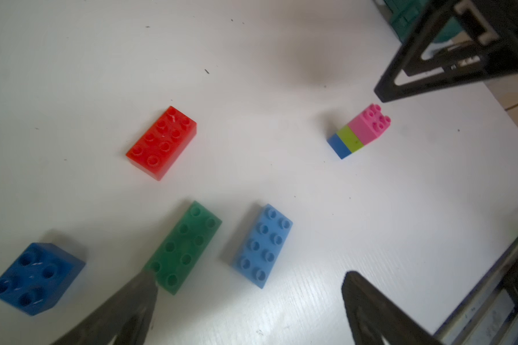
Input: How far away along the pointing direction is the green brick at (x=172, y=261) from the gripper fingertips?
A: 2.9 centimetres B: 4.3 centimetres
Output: B
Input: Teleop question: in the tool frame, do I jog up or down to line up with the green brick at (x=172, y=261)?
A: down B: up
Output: A
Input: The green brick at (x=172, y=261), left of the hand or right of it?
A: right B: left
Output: B
